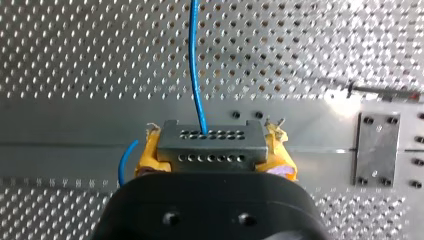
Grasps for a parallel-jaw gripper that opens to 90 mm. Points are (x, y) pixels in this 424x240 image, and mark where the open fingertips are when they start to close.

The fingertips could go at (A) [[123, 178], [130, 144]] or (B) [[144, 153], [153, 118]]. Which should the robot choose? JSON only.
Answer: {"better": "A", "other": "misses"}

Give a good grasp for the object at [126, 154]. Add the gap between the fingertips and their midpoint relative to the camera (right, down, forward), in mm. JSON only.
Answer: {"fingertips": [[108, 151], [145, 158]], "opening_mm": 50, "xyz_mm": [-110, 41, 391]}

